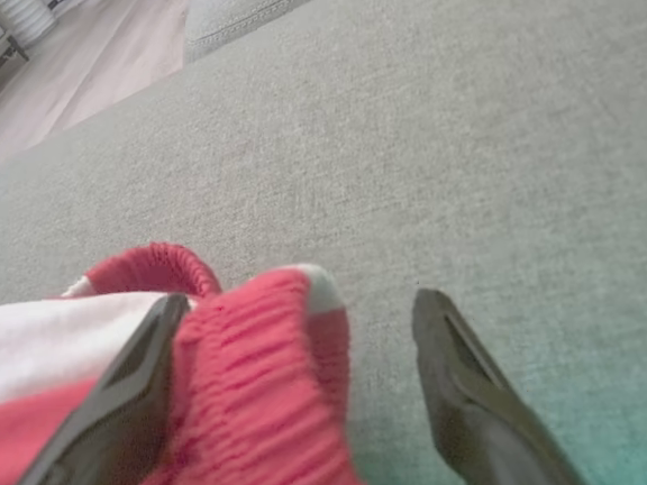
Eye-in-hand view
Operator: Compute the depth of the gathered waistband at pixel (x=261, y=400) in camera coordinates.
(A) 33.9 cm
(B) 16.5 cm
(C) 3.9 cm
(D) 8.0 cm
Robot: (D) 8.0 cm
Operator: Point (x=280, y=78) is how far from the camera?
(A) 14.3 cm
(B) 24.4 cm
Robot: (B) 24.4 cm
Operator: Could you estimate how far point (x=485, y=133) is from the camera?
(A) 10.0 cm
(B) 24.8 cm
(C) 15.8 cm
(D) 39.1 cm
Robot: (C) 15.8 cm
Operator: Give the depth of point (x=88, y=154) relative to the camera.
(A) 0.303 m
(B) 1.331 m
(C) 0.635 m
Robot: (A) 0.303 m
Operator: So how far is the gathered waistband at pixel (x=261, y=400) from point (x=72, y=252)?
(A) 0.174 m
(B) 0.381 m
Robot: (A) 0.174 m
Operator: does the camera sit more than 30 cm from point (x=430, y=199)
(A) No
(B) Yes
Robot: (A) No
